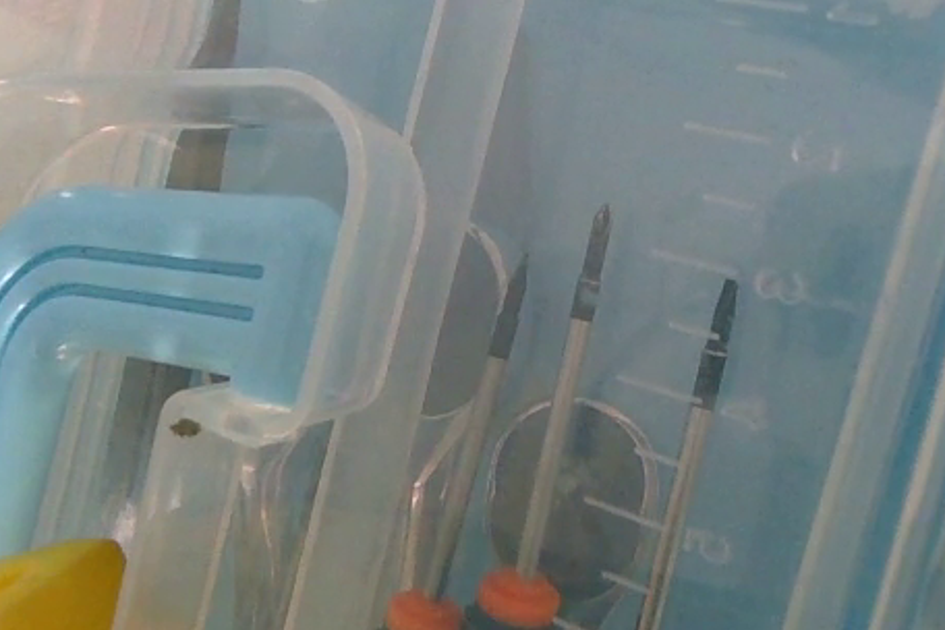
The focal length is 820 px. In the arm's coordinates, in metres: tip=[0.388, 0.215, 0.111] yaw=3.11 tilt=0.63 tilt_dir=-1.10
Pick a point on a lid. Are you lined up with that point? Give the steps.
Lid: pixel (869, 88)
Spot straight below the gripper: (678, 466)
Offset right in the image ~ 0.042 m
Offset up in the image ~ 0.080 m
Image right, in the arm's axes = (cos(yaw), sin(yaw)) = (cos(3.11), sin(3.11)) = (-1.000, 0.032)
Image up, in the arm's axes = (-sin(yaw), cos(yaw)) = (-0.032, -1.000)
Move = offset right * image right + offset up * image up = 0.042 * (-1.000, 0.032) + 0.080 * (-0.032, -1.000) = (-0.045, -0.079) m
Goal = tip + move = (0.388, 0.215) + (-0.045, -0.079) = (0.343, 0.136) m
Length of the move = sqrt((-0.045)**2 + (-0.079)**2) = 0.091 m
Lined up (within 0.02 m)? 0.091 >= 0.02, so no
